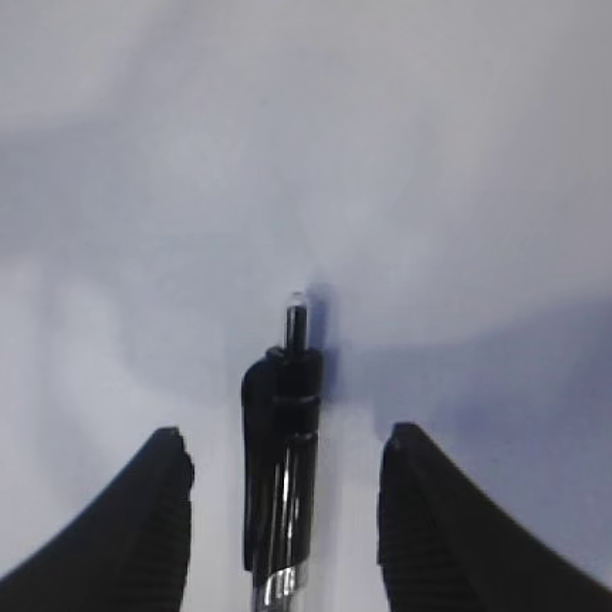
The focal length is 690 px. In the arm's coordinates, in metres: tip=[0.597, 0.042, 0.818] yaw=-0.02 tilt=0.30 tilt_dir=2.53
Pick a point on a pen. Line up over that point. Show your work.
Pen: pixel (281, 386)
Spot straight below the gripper: (294, 416)
Gap right in the image ≈ -0.003 m
Gap up in the image ≈ 0.005 m
Image right, in the arm's axes = (cos(yaw), sin(yaw)) = (cos(-0.02), sin(-0.02)) = (1.000, -0.020)
Image up, in the arm's axes = (-sin(yaw), cos(yaw)) = (0.020, 1.000)
Move = gap right × image right + gap up × image up = -0.003 × (1.000, -0.020) + 0.005 × (0.020, 1.000) = (-0.003, 0.005) m
Goal = tip + move = (0.597, 0.042) + (-0.003, 0.005) = (0.594, 0.047) m
Length of the move = √((-0.003)² + 0.005²) = 0.006 m
Lined up to begin with (within 0.02 m)? 0.006 < 0.02, so yes
